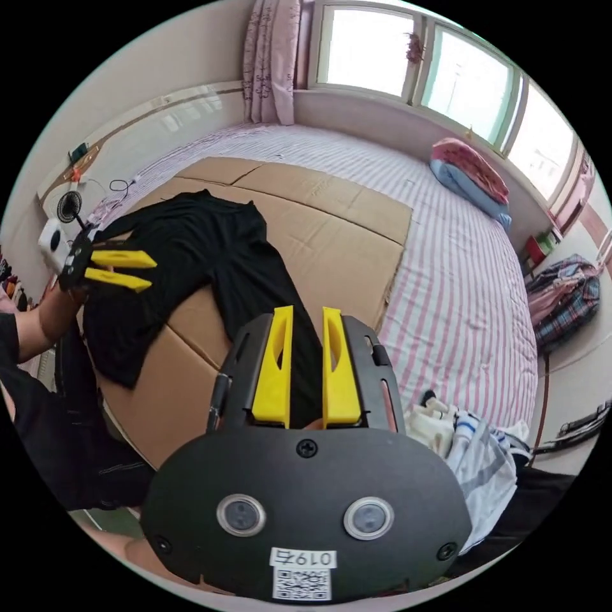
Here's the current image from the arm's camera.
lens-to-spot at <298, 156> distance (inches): 43.0
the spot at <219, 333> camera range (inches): 17.9
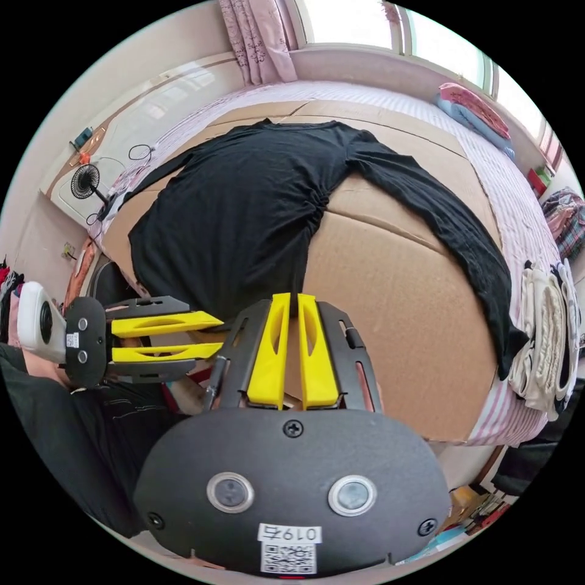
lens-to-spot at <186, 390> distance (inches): 25.2
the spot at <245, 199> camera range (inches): 16.5
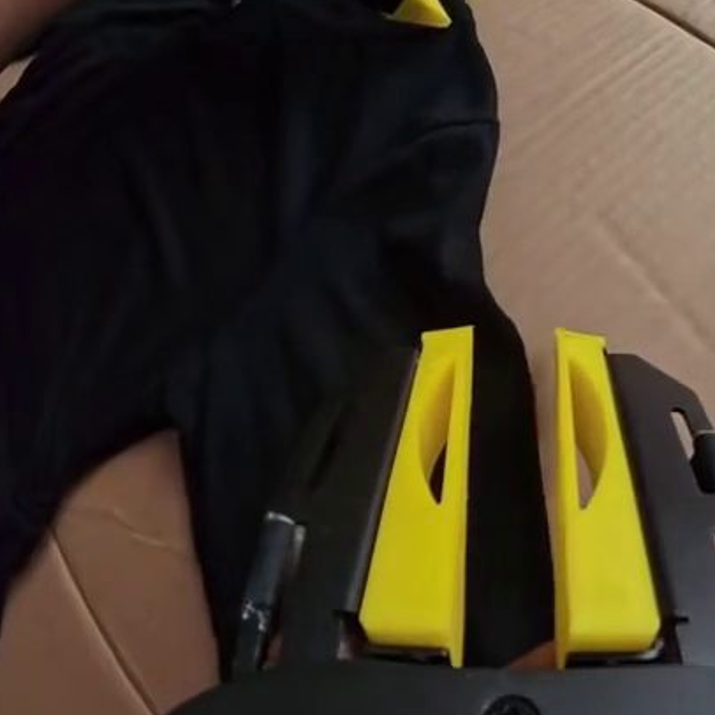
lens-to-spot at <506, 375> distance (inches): 11.3
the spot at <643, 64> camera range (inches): 12.9
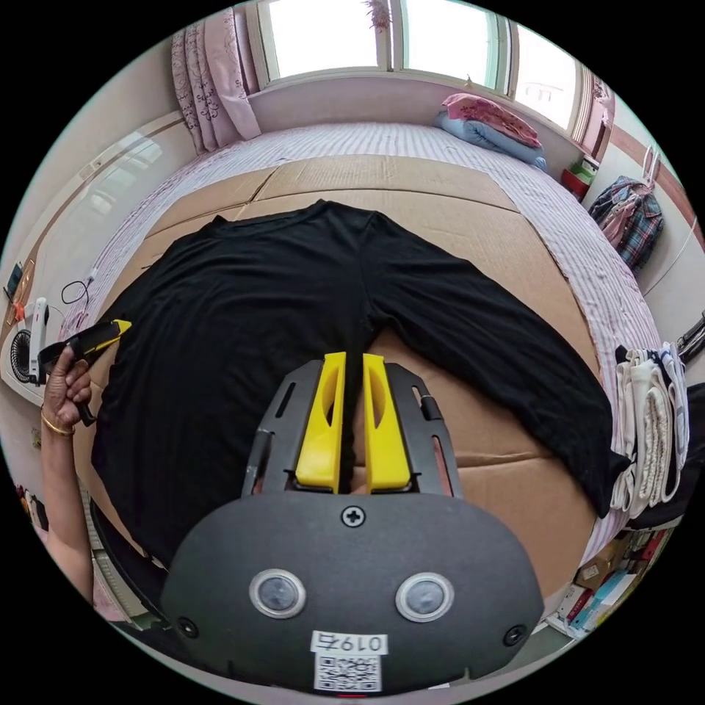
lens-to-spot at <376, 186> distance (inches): 20.6
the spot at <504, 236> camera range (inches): 16.1
